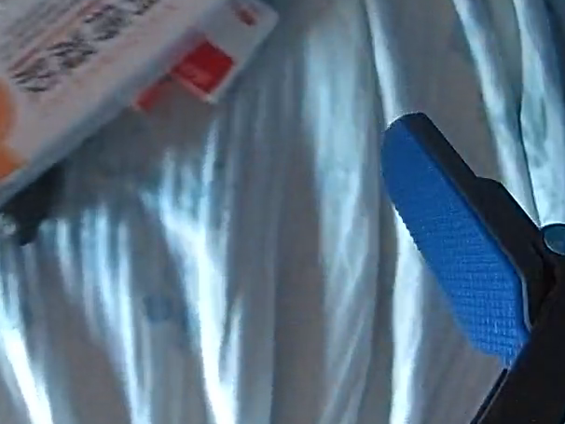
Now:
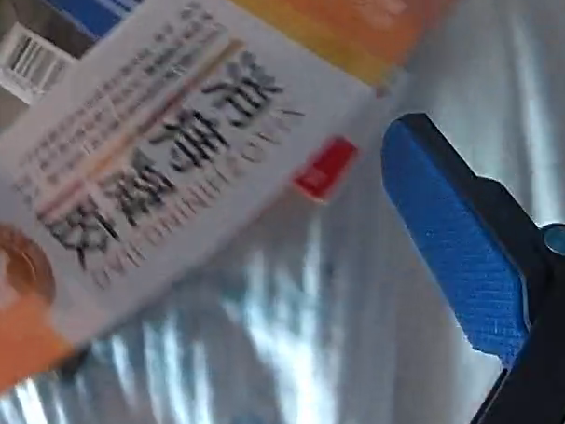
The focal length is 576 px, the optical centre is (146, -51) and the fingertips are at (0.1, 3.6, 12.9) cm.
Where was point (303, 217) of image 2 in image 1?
[204, 127]
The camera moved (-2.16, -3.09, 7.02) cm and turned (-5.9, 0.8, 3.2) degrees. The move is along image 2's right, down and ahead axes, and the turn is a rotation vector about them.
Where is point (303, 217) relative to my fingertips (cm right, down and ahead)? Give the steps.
Same point in image 1: (204, 127)
Lens distortion: too large to triangulate
Estimated depth ≈ 13.7 cm
Right of the camera ≈ 4.2 cm
Down from the camera ≈ 7.1 cm
From the fingertips = (right, down, depth) - fingertips = (4.2, 7.1, 13.7) - (0.1, 3.6, 12.9) = (4.1, 3.5, 0.8) cm
Between the fingers? no
